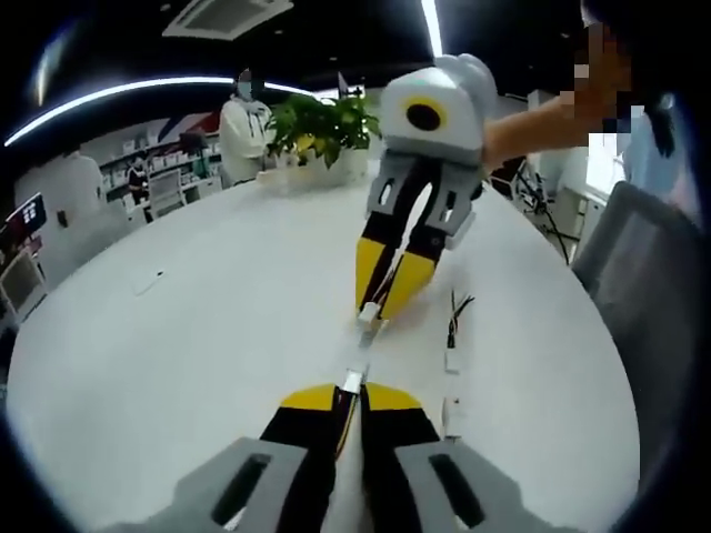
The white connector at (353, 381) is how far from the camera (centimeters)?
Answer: Estimated at 12.1 cm.
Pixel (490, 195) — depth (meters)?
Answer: The camera is 0.614 m from pixel (490, 195).
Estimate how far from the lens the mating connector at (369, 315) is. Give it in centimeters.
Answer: 15.3 cm.
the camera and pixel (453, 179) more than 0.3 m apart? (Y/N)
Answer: N
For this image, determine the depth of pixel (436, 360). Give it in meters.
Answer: 0.147 m from the camera.
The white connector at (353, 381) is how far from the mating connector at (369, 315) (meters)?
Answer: 0.046 m or so.
